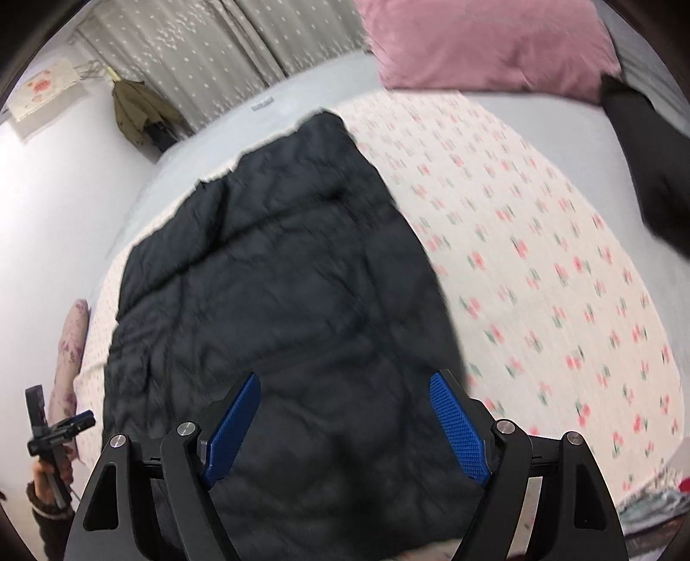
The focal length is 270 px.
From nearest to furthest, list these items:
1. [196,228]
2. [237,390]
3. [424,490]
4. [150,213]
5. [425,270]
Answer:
[237,390], [424,490], [425,270], [196,228], [150,213]

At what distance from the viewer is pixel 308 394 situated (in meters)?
0.207

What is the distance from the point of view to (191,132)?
1857mm

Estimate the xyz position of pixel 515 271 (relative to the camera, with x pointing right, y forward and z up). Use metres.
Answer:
(0.156, 0.211, 0.028)

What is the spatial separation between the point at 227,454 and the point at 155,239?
0.536 m

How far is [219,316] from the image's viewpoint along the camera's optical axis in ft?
0.984

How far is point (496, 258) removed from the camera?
0.735ft

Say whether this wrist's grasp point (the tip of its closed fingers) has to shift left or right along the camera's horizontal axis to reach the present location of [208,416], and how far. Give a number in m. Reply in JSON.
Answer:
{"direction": "left", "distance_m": 0.047}

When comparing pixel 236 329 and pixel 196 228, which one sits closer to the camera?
pixel 236 329

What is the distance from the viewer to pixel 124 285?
0.422m

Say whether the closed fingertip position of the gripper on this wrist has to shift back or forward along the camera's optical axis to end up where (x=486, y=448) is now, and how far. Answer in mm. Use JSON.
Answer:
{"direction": "back", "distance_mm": 68}

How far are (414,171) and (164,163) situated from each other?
1.624m

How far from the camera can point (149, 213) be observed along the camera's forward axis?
769 millimetres

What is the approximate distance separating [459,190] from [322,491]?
33.3 centimetres

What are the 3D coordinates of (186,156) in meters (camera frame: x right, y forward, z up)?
(-0.762, 0.958, 0.688)

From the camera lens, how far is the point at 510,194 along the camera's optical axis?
249mm

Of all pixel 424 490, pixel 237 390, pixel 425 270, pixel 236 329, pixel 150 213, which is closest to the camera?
pixel 237 390

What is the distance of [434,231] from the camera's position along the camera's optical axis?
265 mm

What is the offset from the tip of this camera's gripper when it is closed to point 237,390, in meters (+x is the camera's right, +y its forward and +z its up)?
(-0.043, -0.038, 0.003)

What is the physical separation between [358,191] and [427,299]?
0.167 meters

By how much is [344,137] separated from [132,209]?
53.53 inches

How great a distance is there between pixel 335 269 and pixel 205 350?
0.182m

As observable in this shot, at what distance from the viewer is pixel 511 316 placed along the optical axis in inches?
7.73

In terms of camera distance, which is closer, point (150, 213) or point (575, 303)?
point (575, 303)

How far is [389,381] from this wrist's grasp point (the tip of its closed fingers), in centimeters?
6.8

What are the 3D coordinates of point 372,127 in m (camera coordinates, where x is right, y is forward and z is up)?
(0.047, 0.419, 0.322)
